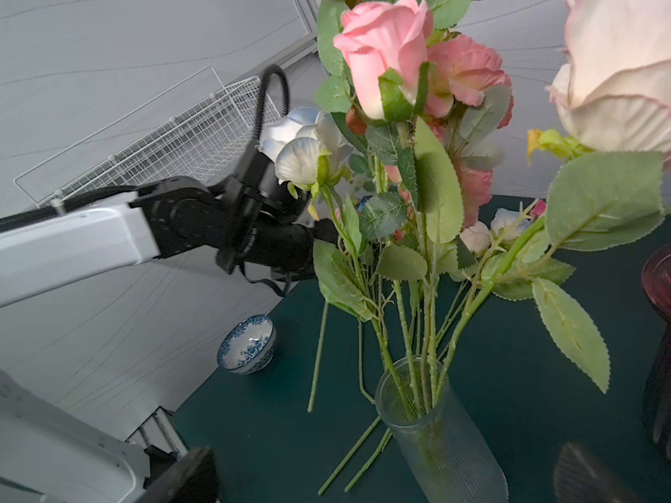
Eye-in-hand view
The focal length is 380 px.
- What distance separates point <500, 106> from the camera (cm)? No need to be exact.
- The camera is 23 cm from point <500, 106>.
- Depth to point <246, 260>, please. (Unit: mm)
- About 416 mm from the camera.
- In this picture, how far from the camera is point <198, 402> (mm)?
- I'd say 762 mm.
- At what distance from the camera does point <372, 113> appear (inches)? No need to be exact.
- About 8 in.
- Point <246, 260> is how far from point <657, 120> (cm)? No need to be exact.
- My estimate is 37 cm.
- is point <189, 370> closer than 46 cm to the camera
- no
